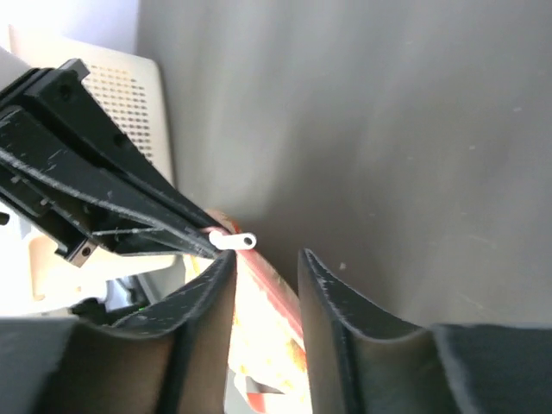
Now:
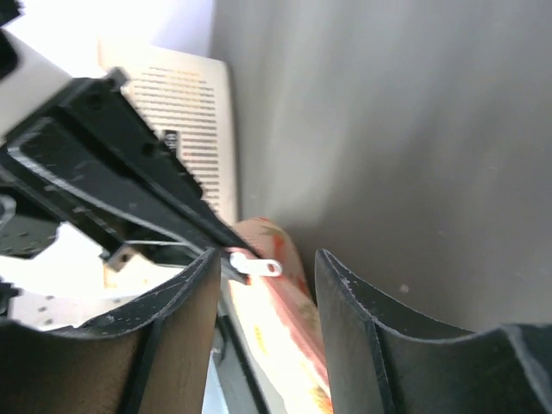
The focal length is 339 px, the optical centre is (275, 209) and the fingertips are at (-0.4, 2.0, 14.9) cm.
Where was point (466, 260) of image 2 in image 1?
[391, 237]
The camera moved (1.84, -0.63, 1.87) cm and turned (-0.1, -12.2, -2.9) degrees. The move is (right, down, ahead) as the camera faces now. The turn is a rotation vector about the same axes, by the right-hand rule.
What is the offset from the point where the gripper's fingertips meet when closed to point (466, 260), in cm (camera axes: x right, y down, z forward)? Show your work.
Match in image 1: (391, 237)
Lens distortion: small
Without the rotation = (391, 237) rotated by (0.1, 12.2, 2.9) degrees = (478, 248)
Disparity in x = 478 - 466 = 12 px
Pixels from centre = 478 - 275 = 203 px
Depth = (focal length * move right - pixels from centre * move ahead) / disparity = (339 * 1.84 - 203 * 1.87) / 12 = (623.76 - 379.61) / 12 = 244.15 / 12 = 20.3 cm
Right of the camera = (x - centre x) * depth / focal length = (466 - 275) * 20.3 / 339 = 11.4 cm
Down from the camera = (y - centre y) * depth / focal length = (260 - 209) * 20.3 / 339 = 3.1 cm
Offset = (right, down, depth) - fingertips = (11.4, 3.1, 20.3) - (-0.4, 2.0, 14.9) = (11.8, 1.1, 5.4) cm
Between the fingers? no
